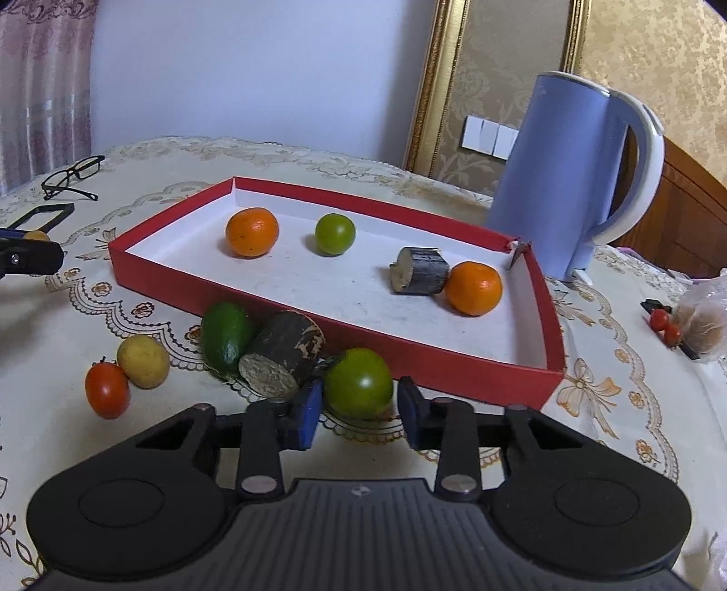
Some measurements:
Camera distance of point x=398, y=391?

The camera is 13 centimetres from point x=398, y=391.

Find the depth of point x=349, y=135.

Its depth is about 89 centimetres.

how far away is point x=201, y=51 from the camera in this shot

About 76 centimetres.

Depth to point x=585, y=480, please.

Close to 5 centimetres.

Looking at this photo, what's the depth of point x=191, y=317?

Close to 20 centimetres.

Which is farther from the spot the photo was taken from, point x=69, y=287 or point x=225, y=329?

Point x=69, y=287 is the more distant one.

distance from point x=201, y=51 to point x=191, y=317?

Somewhere around 104 centimetres.

